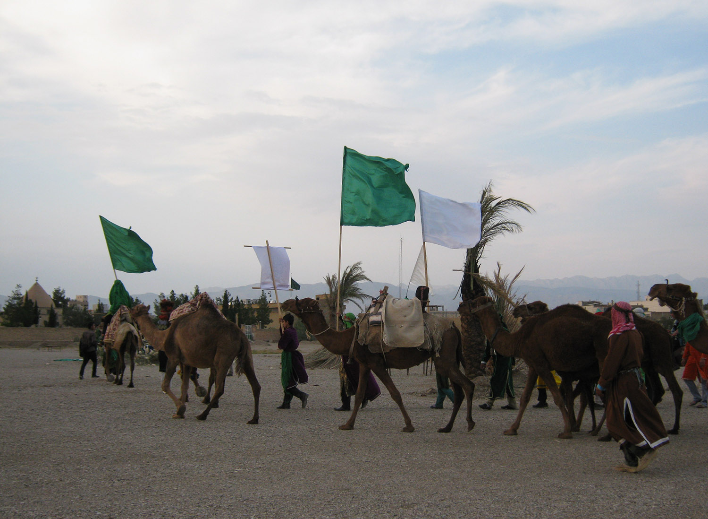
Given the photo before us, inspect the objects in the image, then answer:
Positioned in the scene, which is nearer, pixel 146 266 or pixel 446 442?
pixel 446 442

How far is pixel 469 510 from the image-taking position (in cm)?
514

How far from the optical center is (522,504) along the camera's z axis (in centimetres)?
532

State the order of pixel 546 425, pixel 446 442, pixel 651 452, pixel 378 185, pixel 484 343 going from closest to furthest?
pixel 651 452 → pixel 446 442 → pixel 546 425 → pixel 378 185 → pixel 484 343

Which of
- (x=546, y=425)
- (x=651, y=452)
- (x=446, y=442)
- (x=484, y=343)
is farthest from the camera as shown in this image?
(x=484, y=343)

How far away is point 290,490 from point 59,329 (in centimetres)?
4666

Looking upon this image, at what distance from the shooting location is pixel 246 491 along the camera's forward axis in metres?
5.75

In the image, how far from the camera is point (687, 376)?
11.7 metres

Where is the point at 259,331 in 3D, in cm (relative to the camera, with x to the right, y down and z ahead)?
(-841, 640, 5269)

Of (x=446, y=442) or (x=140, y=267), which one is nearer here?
(x=446, y=442)

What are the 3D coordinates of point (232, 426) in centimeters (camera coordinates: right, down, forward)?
(-201, 275, 981)

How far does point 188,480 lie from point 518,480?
11.3ft

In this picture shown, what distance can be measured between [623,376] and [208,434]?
5.87 m

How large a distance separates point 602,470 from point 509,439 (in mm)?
1994

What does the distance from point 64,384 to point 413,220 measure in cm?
1072

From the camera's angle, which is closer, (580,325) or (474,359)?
(580,325)

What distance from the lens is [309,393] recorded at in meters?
14.9

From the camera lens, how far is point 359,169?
1347 centimetres

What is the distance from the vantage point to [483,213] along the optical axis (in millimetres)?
17391

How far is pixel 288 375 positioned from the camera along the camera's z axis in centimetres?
1180

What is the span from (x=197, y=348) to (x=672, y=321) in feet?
93.4

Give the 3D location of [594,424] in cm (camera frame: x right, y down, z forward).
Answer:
(367, 252, 906)

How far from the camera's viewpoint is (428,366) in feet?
74.8
